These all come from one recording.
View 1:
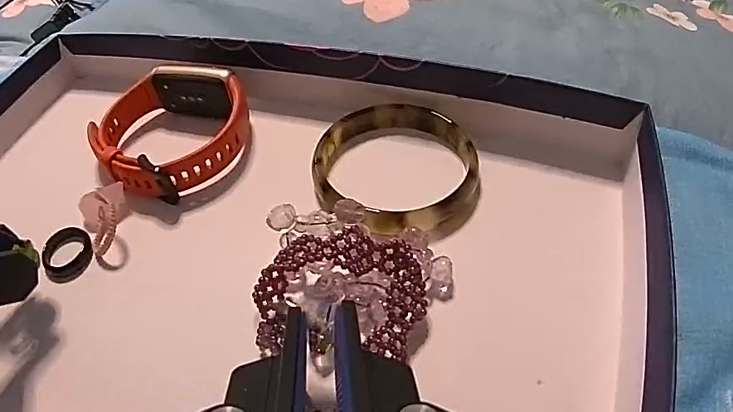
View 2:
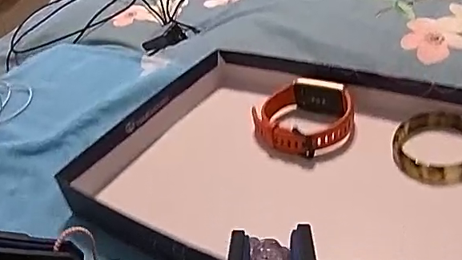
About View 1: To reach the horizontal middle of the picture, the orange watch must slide right.
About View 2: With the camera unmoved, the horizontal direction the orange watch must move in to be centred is left.
